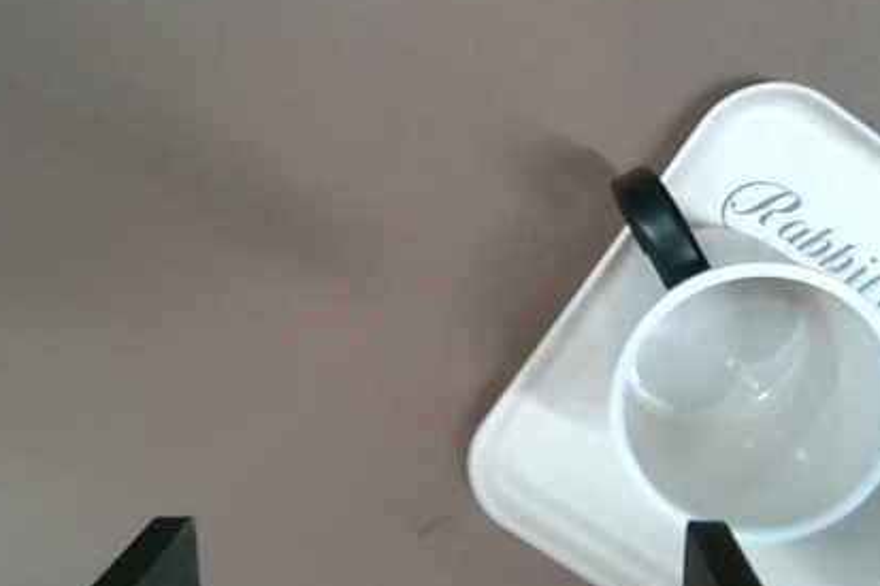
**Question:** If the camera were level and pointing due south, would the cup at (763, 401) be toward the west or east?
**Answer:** West.

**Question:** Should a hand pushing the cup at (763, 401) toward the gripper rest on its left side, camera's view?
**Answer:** No.

